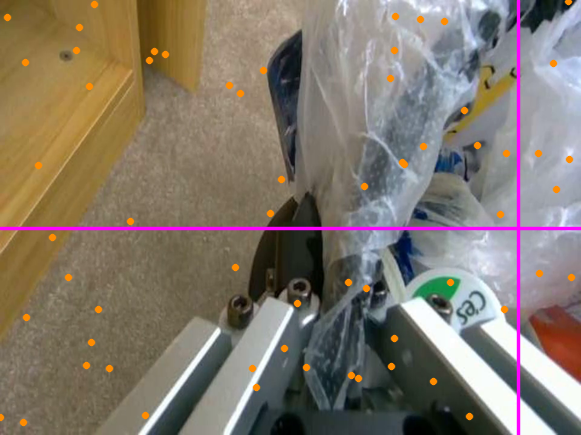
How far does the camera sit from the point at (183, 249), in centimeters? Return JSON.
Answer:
{"answer_cm": 41.9}
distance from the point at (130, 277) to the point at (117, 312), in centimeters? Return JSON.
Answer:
{"answer_cm": 3.6}
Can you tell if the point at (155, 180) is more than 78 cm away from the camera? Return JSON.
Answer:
{"answer": false}
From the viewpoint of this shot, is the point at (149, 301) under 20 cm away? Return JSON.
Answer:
{"answer": false}
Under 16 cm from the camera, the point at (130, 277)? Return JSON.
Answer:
{"answer": false}
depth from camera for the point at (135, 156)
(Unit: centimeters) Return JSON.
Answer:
{"answer_cm": 44.1}
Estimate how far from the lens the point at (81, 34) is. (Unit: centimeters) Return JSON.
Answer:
{"answer_cm": 36.8}
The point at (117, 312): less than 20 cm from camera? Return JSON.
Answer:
{"answer": false}
